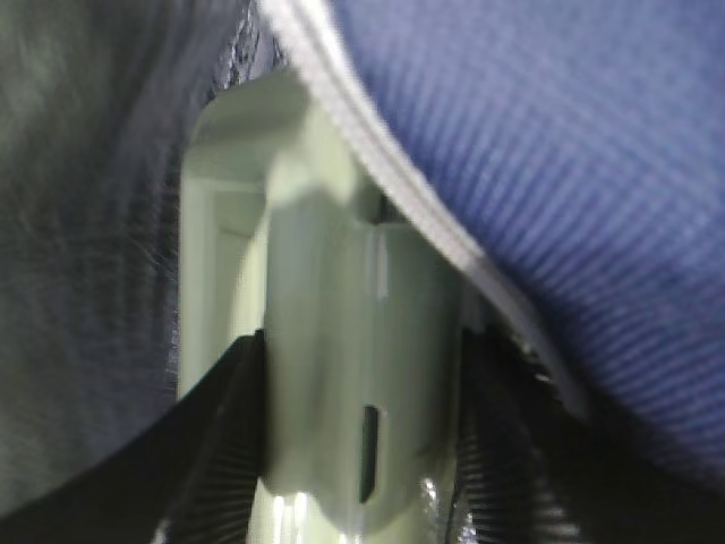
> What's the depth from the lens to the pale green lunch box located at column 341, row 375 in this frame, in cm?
Around 9.0 centimeters
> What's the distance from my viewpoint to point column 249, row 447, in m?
Around 0.098 meters
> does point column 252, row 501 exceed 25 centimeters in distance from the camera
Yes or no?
No
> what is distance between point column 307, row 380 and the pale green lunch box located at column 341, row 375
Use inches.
Around 0.3 inches
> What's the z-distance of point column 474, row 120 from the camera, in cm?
Around 6.8 centimeters
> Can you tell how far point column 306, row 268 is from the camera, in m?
Around 0.094 meters
